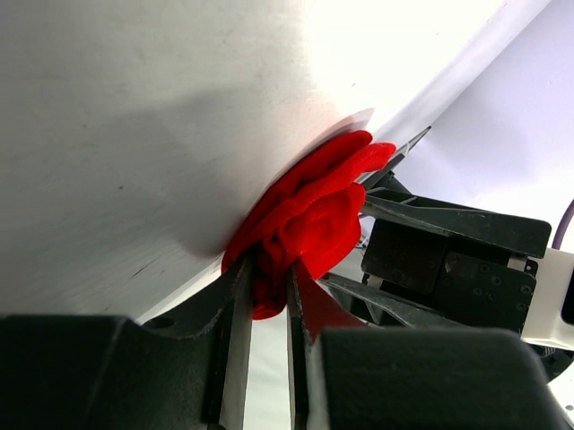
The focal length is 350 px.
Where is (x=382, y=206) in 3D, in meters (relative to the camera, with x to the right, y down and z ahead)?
(0.054, -0.006, 0.197)

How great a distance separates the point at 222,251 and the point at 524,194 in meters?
0.714

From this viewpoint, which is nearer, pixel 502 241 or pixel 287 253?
pixel 287 253

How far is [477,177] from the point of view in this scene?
2.299 ft

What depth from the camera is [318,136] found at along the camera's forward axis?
0.384ft

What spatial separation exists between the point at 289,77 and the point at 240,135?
0.015m

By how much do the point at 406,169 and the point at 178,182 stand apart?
77.0 centimetres

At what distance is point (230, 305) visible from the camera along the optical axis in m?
0.087

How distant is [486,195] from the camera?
0.704 metres

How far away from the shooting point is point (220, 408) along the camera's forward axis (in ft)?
0.232

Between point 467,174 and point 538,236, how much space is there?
1.866ft

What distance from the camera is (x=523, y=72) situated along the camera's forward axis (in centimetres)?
59.3

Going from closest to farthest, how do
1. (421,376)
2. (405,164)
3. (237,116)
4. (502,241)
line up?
1. (421,376)
2. (237,116)
3. (502,241)
4. (405,164)

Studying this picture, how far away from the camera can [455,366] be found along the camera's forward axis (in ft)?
0.102

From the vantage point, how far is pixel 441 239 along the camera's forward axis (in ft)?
0.750

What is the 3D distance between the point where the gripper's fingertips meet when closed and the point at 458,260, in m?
0.138

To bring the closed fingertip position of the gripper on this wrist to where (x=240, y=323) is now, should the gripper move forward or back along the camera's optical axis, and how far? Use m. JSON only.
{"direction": "back", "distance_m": 0.055}

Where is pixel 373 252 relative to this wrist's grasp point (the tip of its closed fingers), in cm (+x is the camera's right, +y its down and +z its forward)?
(6.8, 0.7, 10.1)

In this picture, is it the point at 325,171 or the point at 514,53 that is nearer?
the point at 325,171

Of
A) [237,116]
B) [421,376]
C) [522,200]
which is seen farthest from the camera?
[522,200]

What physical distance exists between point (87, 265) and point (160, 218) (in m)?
0.016

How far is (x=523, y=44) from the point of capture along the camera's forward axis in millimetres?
578

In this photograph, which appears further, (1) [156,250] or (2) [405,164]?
(2) [405,164]

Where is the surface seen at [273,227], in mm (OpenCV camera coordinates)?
(-5, 4, 132)

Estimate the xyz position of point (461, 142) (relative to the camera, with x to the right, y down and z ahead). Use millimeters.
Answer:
(349, -148, 692)

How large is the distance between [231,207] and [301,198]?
0.038m

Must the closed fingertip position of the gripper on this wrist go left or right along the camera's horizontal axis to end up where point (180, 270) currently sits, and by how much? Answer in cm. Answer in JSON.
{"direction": "left", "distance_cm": 2.8}
